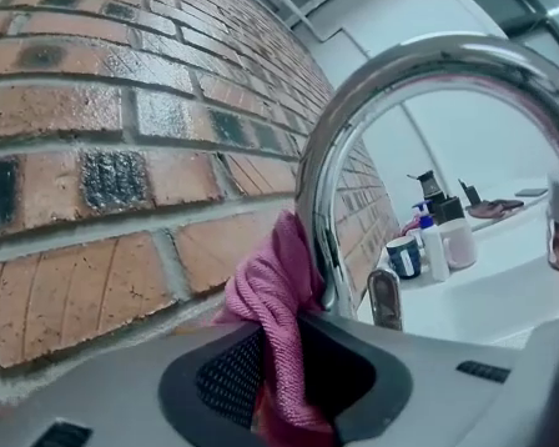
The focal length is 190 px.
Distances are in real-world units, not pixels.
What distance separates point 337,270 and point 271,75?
17.02 inches

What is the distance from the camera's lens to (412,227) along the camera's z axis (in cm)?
86.7

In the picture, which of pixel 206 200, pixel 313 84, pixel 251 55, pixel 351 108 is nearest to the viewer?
pixel 351 108

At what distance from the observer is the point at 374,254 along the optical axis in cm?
47.6

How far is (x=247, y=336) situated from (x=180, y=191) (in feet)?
0.354

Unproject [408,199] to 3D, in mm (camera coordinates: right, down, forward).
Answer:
(896, -168, 1150)

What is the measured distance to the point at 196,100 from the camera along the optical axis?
0.165m

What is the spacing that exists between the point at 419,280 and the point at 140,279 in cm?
49.7

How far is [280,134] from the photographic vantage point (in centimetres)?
27.9

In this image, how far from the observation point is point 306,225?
0.363 feet

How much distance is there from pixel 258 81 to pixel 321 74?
1.185 meters

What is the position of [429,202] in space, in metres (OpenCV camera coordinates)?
(0.646, -0.088, 0.680)

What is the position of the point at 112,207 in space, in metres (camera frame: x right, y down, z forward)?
(-0.099, -0.009, 0.090)

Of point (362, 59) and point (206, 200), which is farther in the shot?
point (362, 59)

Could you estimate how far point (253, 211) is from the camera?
7.13 inches

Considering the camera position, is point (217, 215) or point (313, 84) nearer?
point (217, 215)

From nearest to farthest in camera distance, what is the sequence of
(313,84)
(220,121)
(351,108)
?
1. (351,108)
2. (220,121)
3. (313,84)

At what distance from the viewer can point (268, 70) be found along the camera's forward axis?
35.1cm

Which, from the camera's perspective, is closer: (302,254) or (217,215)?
(302,254)

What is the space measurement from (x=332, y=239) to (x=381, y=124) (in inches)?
57.83

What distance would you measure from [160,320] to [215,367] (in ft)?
0.177

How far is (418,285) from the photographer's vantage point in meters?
0.350

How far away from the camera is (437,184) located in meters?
0.663
